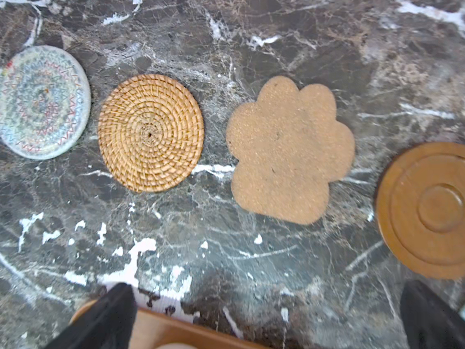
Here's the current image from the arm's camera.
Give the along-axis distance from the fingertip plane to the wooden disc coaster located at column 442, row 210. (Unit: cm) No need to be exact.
Approximately 12 cm
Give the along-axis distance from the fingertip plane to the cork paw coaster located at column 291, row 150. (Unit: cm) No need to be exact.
Approximately 16 cm
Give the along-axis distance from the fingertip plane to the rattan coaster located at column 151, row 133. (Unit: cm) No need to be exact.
Approximately 18 cm
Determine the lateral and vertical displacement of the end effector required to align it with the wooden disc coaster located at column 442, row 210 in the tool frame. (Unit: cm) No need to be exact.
Right: 15 cm; down: 7 cm
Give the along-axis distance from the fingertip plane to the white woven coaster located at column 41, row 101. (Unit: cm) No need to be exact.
Approximately 20 cm
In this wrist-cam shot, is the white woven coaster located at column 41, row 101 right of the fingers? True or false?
False
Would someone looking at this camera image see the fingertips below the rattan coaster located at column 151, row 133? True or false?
True
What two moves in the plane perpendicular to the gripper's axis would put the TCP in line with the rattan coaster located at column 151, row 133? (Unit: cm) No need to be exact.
Left: 11 cm; down: 3 cm
